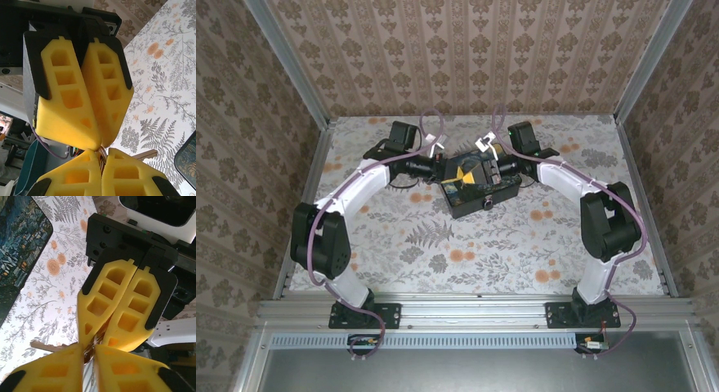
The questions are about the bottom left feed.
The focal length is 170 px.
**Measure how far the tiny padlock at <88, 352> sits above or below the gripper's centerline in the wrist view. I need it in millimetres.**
4 mm down.

